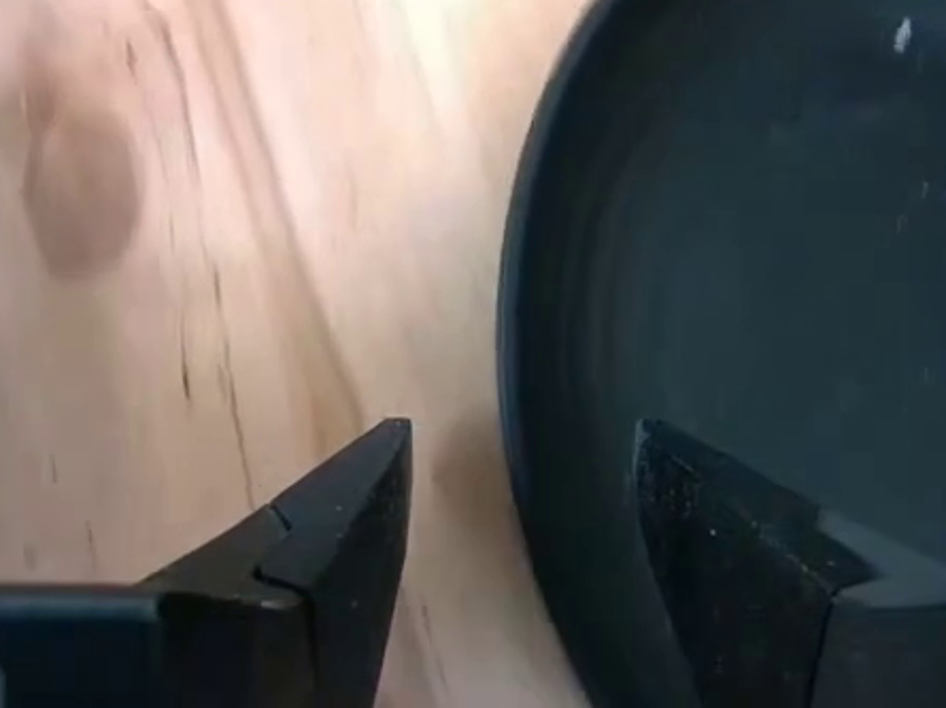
[INFO] fingertips to the round matte black plate at 849,222 along approach axis: 4 centimeters.
[INFO] the round matte black plate at 849,222 offset from gripper (L/R): 7 centimeters right.
[INFO] the round matte black plate at 849,222 up/down from approach axis (gripper frame): 3 centimeters up.
